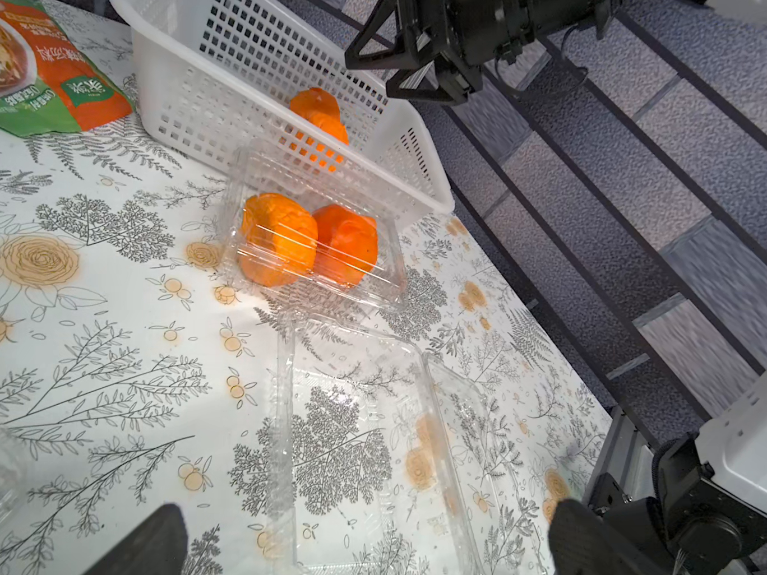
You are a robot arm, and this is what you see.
Relative to the green packet located at (x=16, y=73), is steering to the right a move toward or away from it?
Answer: away from
If objects were handed over in order from the top of the image to the bottom, which of the green packet located at (x=16, y=73) or the orange located at (x=277, y=255) would be handed over last?
Answer: the orange
From the camera's perspective, is 'to the right of the green packet located at (x=16, y=73)' a wrong description of where the orange located at (x=277, y=255) is?
Answer: no
